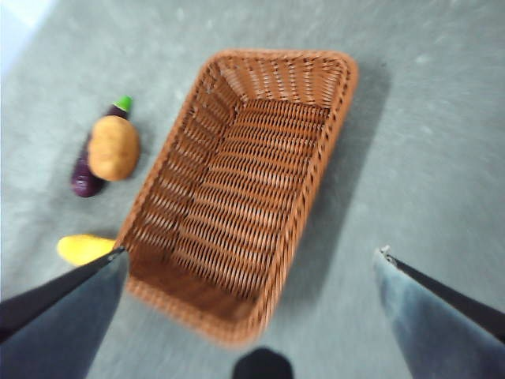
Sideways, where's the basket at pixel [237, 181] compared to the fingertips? 2.3 centimeters left
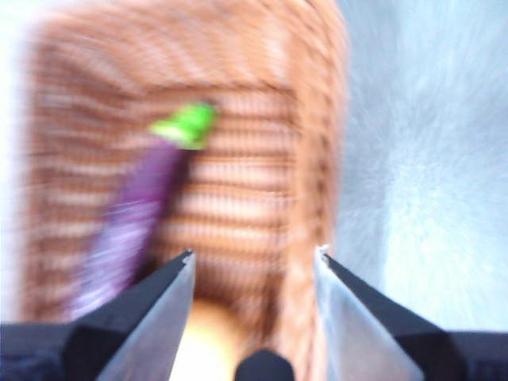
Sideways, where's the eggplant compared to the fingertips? 7.5 centimeters left
